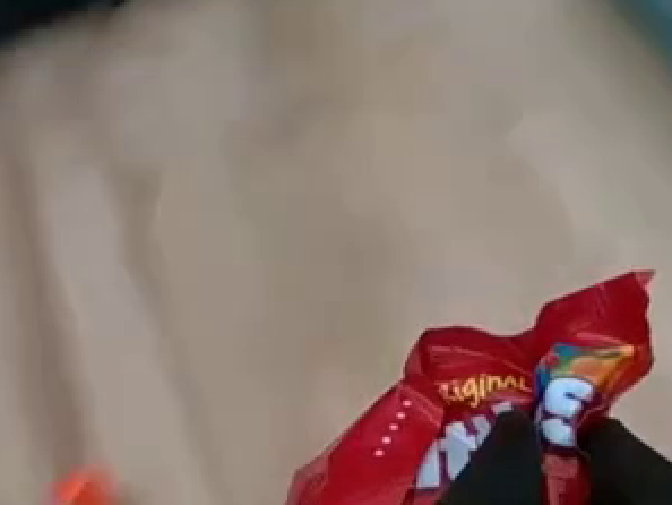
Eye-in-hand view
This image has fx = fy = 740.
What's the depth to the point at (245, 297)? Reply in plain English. The estimated depth of the point at (245, 297) from the camera is 35.1 cm.
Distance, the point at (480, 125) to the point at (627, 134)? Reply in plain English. The 3D distance between the point at (480, 125) and the point at (627, 134) comes to 7.4 cm.
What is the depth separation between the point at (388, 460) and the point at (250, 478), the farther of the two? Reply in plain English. From the camera, the point at (250, 478) is more distant than the point at (388, 460) by 19.6 cm.
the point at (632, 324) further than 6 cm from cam yes
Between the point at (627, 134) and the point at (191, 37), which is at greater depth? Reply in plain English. In terms of distance to the camera, between the point at (627, 134) and the point at (191, 37) the larger belongs to the point at (191, 37).
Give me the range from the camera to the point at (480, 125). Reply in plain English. From the viewpoint of this photo, the point at (480, 125) is 36.9 cm away.
